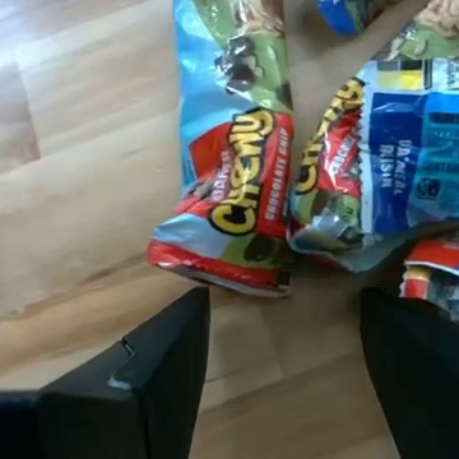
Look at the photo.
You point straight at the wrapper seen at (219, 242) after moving 2 cm to the left and 2 cm up.
